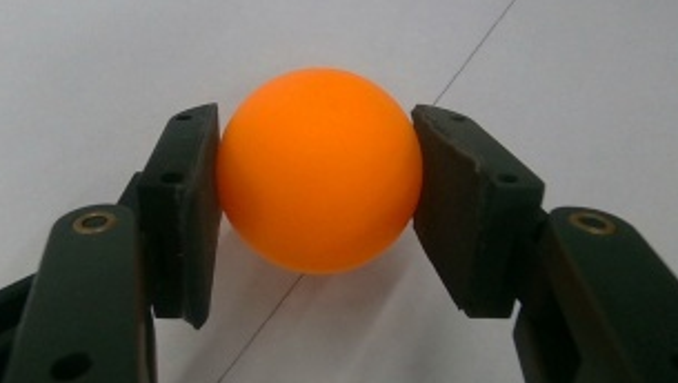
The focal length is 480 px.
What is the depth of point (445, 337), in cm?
11.4
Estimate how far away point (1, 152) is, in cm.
12.5
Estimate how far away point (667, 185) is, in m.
0.132
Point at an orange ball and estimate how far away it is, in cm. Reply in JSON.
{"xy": [318, 165], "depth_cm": 7.2}
